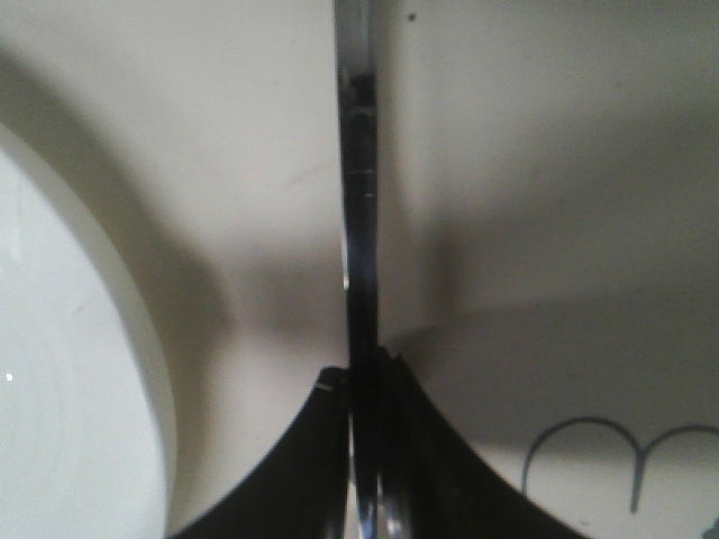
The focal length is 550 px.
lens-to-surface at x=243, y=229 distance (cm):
12.6
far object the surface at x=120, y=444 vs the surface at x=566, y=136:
surface at x=120, y=444
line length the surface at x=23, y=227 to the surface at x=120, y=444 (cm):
5.9
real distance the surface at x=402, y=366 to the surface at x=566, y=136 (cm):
5.6
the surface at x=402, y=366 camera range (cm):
11.2
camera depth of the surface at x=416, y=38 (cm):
10.9
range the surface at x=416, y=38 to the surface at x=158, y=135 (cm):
6.0
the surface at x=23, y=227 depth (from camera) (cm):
13.3
